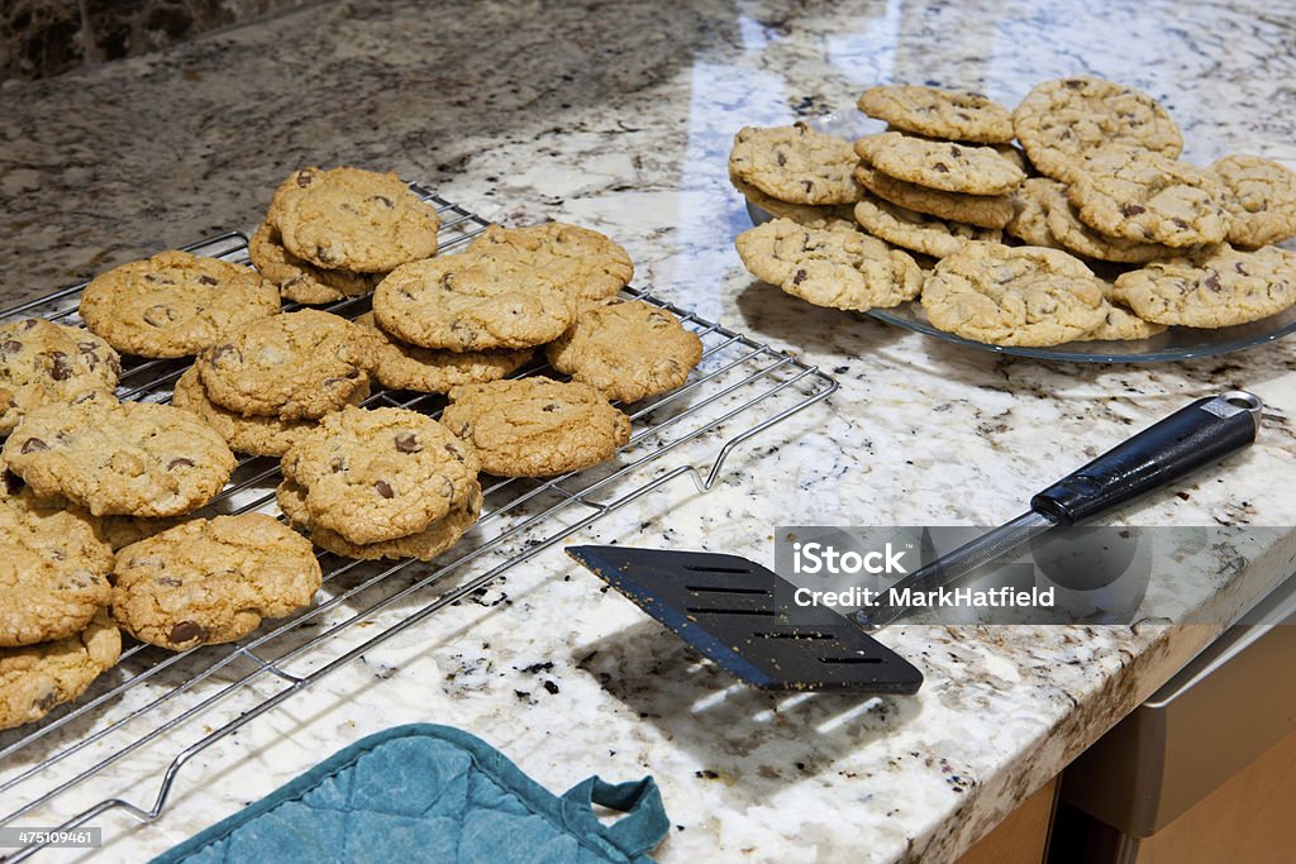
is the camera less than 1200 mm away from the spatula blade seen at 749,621 Yes
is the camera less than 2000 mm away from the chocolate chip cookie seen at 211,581 Yes
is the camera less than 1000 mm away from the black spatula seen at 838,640 Yes
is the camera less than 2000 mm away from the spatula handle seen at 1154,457 Yes
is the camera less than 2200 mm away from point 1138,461 Yes
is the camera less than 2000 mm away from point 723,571 Yes
